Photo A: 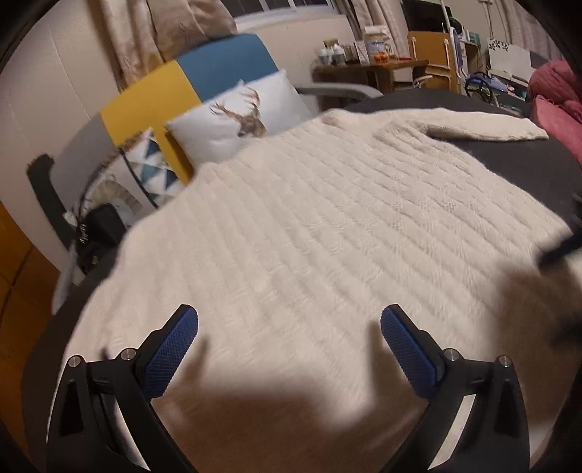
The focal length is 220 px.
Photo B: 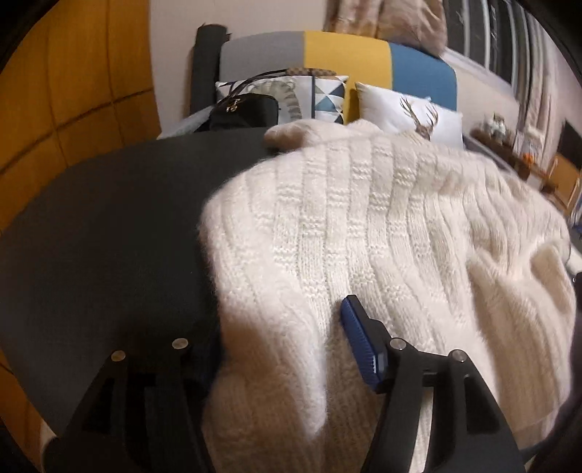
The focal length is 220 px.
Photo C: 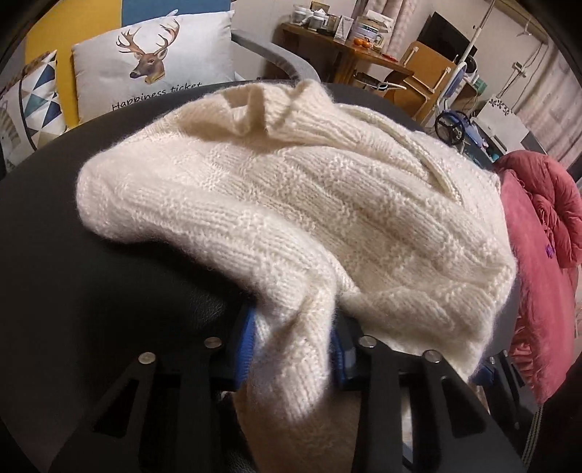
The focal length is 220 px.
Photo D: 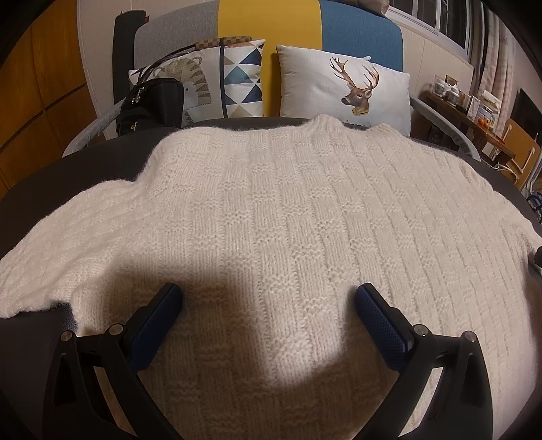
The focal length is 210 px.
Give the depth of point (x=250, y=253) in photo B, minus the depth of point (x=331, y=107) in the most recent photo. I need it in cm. -45.9 cm
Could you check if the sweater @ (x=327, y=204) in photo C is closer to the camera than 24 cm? yes
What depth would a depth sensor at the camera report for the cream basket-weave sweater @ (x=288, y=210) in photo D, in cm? 14.9 cm
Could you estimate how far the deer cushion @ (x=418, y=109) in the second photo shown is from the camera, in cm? 65.7 cm
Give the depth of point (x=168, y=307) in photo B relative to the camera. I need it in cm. 14.0 cm
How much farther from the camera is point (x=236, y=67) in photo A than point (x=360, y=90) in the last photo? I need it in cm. 17.9 cm
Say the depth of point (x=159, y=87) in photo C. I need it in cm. 43.9 cm
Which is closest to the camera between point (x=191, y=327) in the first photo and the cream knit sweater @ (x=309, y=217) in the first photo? point (x=191, y=327) in the first photo
